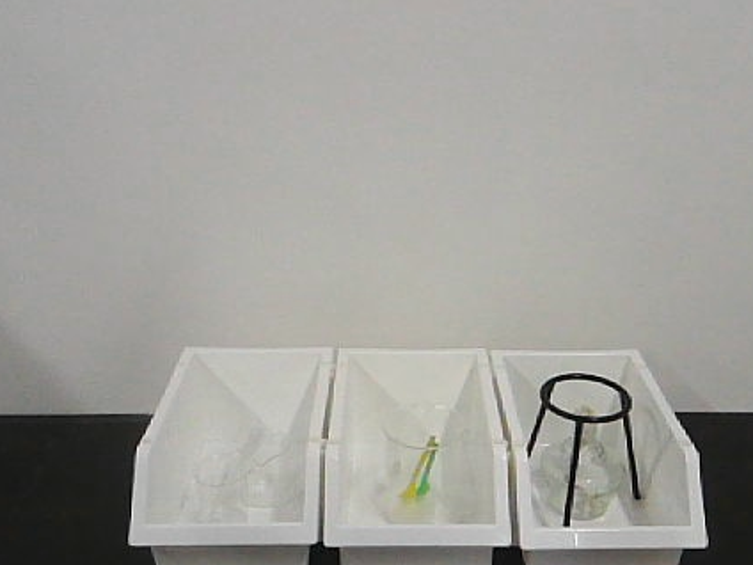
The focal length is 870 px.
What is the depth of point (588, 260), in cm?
92.7
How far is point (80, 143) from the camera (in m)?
0.880
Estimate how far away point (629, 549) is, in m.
0.736
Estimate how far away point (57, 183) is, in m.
0.898
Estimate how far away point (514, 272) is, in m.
0.936
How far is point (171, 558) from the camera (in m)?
0.751
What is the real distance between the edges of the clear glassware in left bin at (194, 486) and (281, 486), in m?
0.085
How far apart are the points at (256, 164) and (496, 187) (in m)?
0.244
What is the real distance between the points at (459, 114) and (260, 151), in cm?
20.2
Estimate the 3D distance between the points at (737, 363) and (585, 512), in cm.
28.9
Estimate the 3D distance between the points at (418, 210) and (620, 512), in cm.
36.2
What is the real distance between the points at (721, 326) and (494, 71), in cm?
37.9
